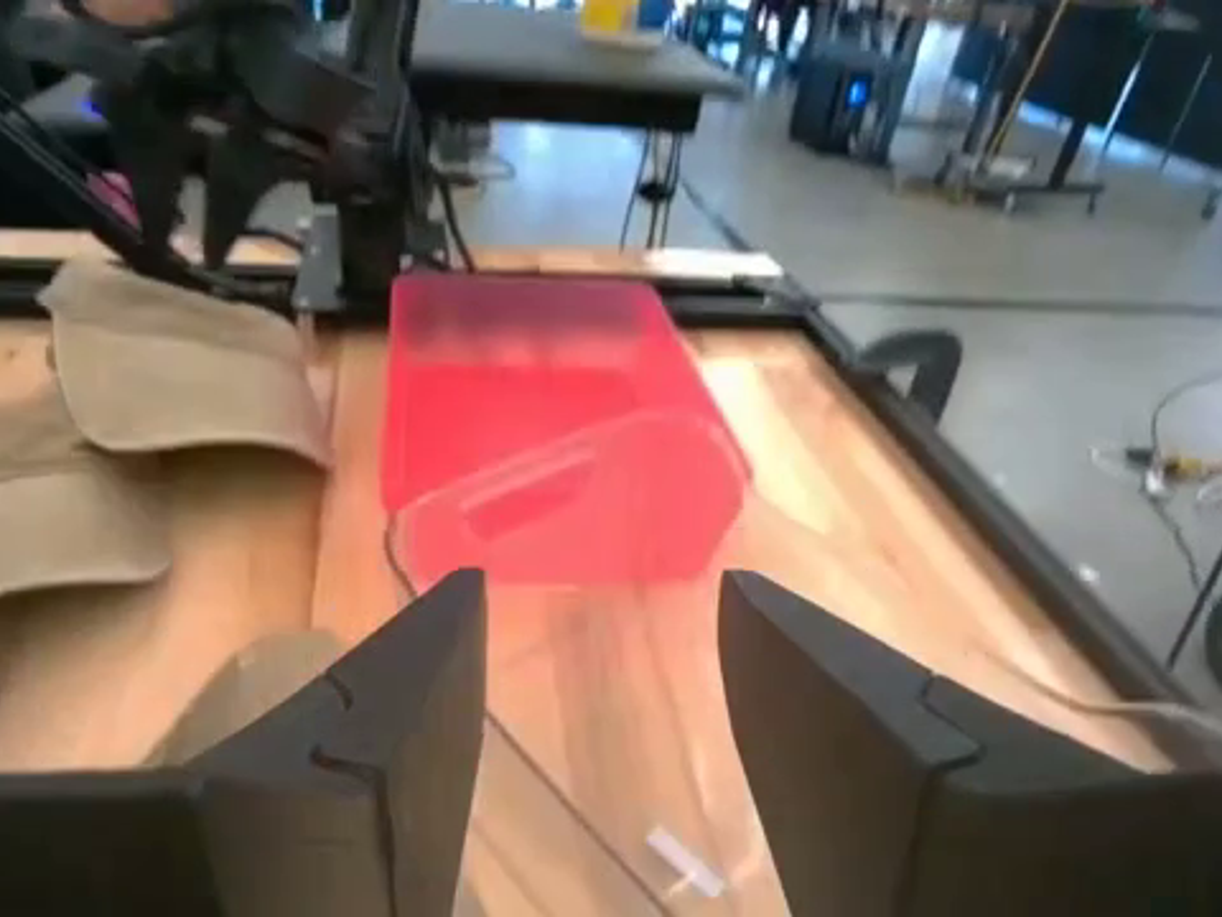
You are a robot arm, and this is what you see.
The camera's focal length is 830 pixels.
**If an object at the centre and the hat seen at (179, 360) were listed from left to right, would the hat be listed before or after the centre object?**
before

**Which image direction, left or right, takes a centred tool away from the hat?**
right

